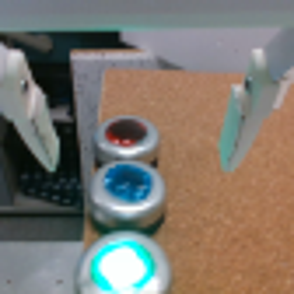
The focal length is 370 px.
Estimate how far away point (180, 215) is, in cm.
34.8
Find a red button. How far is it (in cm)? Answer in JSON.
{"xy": [124, 134], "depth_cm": 37.2}
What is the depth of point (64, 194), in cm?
190.0
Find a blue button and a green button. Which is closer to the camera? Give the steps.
Blue button: pixel (127, 187), depth ~ 31.4 cm
Green button: pixel (124, 267), depth ~ 26.1 cm
Depths: 26.1 < 31.4
Closer: green button
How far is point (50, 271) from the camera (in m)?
0.77
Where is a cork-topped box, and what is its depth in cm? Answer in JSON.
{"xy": [201, 211], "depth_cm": 35.3}
